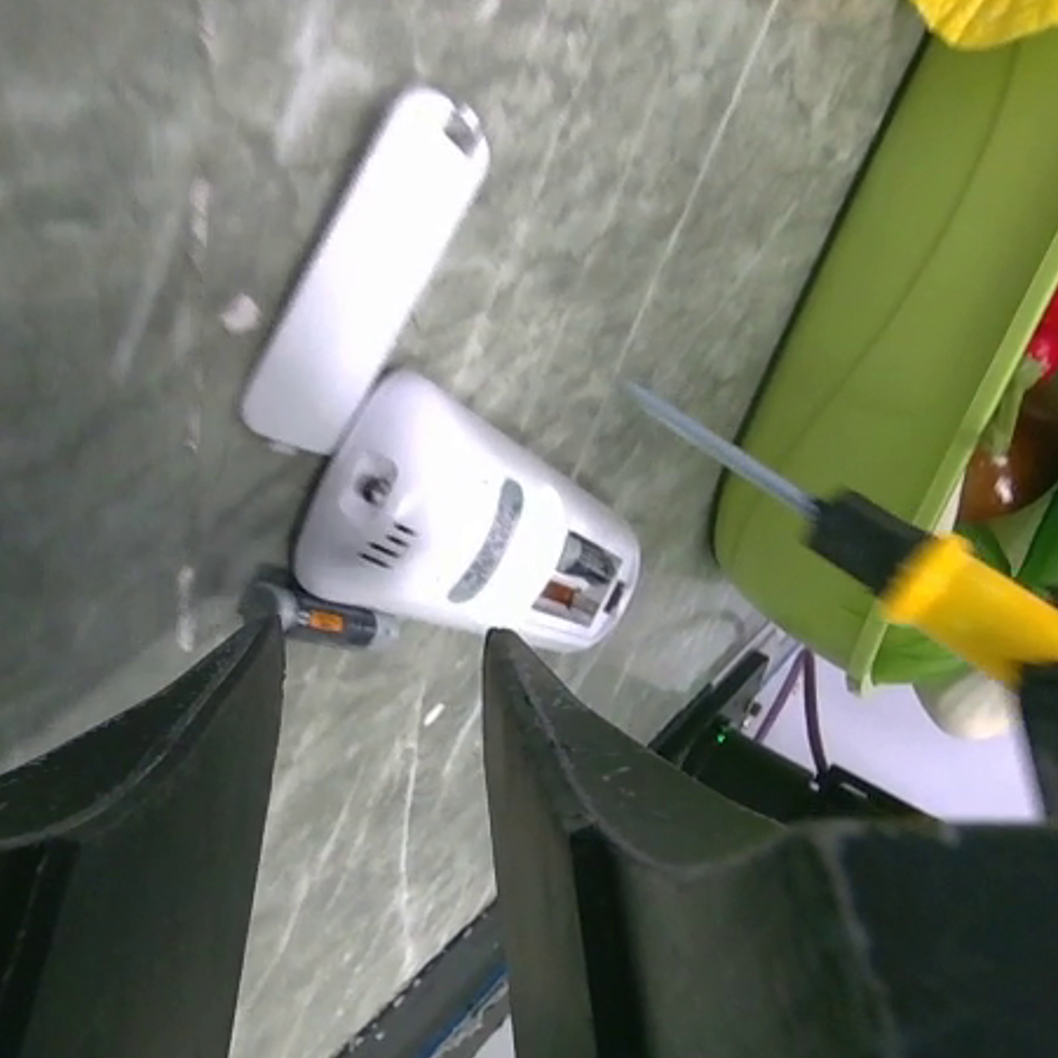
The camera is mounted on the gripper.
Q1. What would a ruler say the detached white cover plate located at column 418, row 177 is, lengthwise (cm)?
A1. Probably 6.1 cm.

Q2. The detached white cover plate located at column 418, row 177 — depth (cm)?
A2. I'd estimate 14.6 cm.

